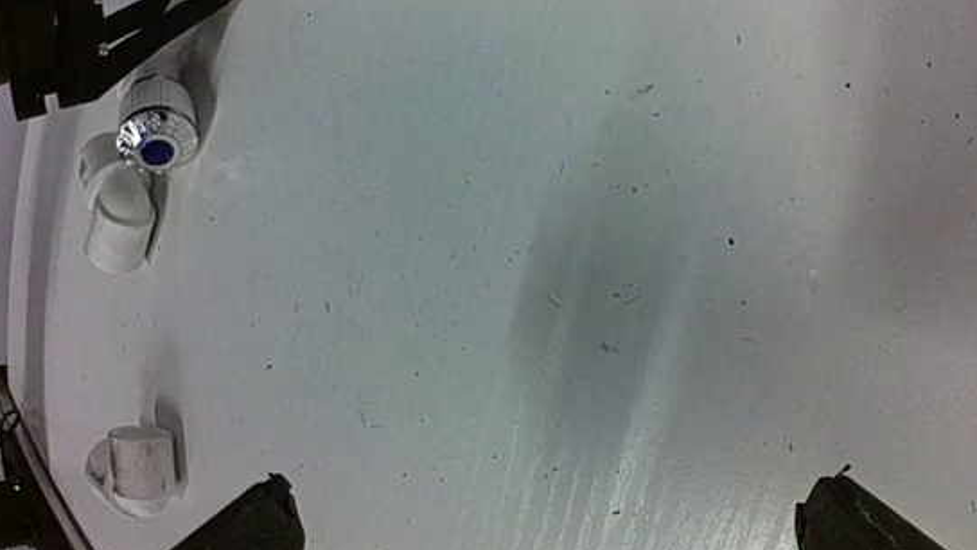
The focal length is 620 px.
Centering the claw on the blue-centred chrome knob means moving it 6.9 inches left and 0.7 inches up.
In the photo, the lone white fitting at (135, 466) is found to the left of the gripper.
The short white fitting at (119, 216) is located 10.3 inches from the end effector's fingertips.
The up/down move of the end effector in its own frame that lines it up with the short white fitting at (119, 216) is 0.9 inches down.
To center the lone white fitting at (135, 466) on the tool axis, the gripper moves 7.6 inches left and 4.6 inches down.
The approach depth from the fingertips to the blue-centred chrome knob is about 6.4 inches.
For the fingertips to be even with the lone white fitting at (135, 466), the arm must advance 3.5 inches.
